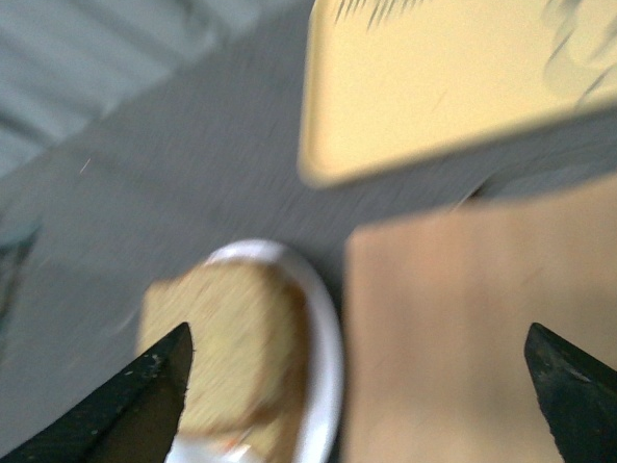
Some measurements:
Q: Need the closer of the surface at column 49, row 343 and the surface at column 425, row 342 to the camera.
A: The surface at column 425, row 342 is closer to the camera.
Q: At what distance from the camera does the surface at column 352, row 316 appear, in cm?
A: Around 25.5 cm.
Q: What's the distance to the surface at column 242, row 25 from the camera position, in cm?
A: 49.0 cm, roughly.
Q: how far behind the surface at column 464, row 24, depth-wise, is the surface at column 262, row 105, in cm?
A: Depth difference is 13.6 cm.
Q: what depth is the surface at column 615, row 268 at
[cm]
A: Roughly 17.3 cm from the viewpoint.
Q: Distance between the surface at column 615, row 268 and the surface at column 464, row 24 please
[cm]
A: My estimate is 19.8 cm.
